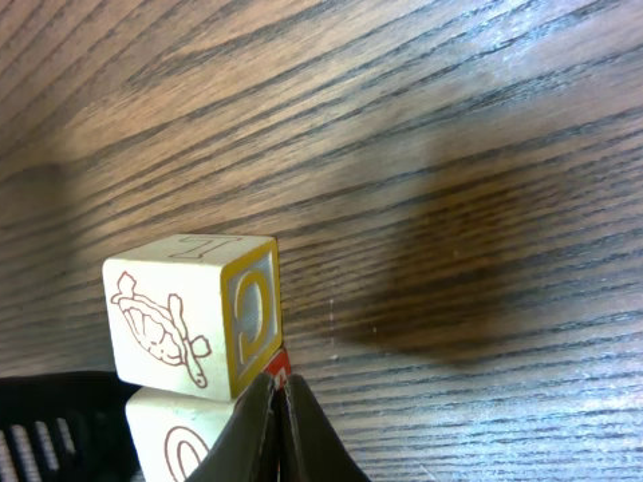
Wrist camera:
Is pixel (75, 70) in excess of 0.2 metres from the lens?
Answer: no
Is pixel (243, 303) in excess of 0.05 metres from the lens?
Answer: yes
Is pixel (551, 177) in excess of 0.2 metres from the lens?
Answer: no
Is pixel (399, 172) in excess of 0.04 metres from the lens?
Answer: yes
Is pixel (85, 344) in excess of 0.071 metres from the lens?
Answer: yes
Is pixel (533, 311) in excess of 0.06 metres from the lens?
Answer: yes
